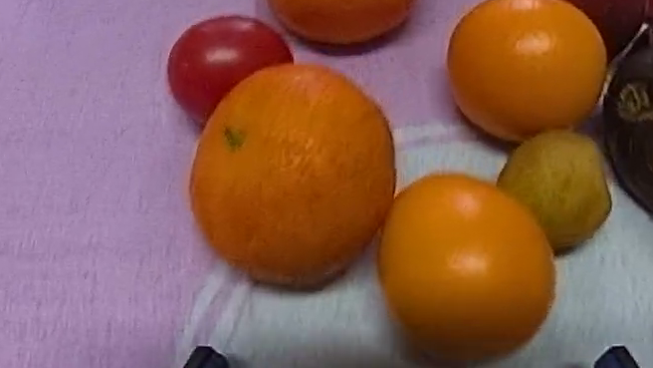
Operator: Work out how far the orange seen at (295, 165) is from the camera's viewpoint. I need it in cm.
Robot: Its depth is about 10.8 centimeters.
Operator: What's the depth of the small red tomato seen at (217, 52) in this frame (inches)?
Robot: 5.2 inches, roughly.
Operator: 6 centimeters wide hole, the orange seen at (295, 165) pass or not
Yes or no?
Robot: Yes
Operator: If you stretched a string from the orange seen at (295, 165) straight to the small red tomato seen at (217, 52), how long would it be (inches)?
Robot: Around 1.7 inches, point to point.
